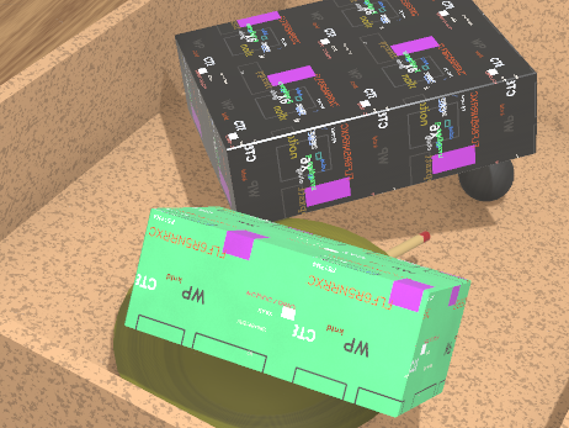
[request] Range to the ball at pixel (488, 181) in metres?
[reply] 0.980 metres
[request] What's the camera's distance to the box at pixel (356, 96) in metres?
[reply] 0.849 metres
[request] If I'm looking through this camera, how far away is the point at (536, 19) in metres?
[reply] 1.071 metres
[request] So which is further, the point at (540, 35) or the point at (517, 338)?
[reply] The point at (540, 35)
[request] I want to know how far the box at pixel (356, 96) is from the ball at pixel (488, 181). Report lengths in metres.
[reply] 0.177 metres
